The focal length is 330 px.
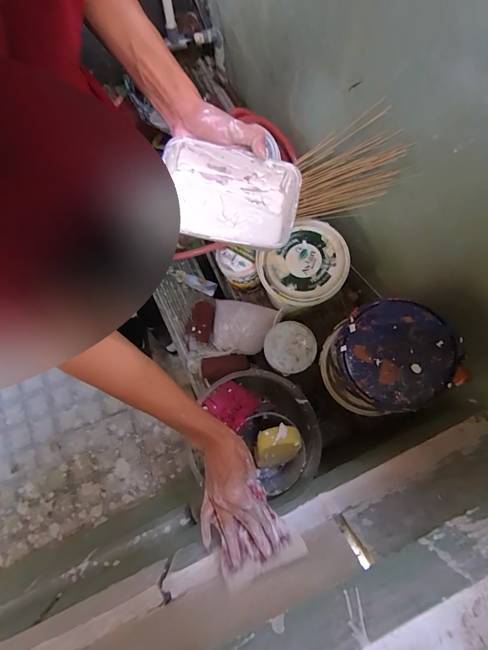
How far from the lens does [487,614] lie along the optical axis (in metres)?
0.248

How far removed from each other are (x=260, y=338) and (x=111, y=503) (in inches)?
38.17

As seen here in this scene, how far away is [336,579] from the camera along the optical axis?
387mm

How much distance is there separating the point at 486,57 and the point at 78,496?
1.598 metres

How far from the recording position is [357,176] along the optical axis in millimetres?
517

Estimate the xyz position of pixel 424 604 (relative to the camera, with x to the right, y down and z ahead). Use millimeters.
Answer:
(140, 217, 253)

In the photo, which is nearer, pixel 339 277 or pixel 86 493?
pixel 339 277

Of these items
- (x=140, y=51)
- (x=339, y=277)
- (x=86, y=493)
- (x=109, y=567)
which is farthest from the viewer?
(x=86, y=493)

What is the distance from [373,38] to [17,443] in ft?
5.403

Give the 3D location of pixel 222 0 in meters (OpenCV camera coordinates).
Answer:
(-0.053, -0.801, 0.807)

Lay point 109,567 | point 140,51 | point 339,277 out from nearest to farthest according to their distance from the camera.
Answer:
point 140,51
point 339,277
point 109,567

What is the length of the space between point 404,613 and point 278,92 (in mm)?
911

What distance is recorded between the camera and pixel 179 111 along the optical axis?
0.387 m

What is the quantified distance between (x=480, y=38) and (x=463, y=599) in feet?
1.641

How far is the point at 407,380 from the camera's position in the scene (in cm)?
44.5

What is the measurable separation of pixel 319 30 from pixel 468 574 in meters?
0.731

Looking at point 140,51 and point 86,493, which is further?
point 86,493

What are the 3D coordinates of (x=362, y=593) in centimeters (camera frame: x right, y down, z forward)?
(10.6, 24.0, 29.2)

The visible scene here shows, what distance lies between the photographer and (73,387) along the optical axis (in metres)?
1.352

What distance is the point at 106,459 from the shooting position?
4.254 ft

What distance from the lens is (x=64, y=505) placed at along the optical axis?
126.4 cm

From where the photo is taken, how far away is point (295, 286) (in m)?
0.663

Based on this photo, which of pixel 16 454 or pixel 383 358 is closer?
pixel 383 358
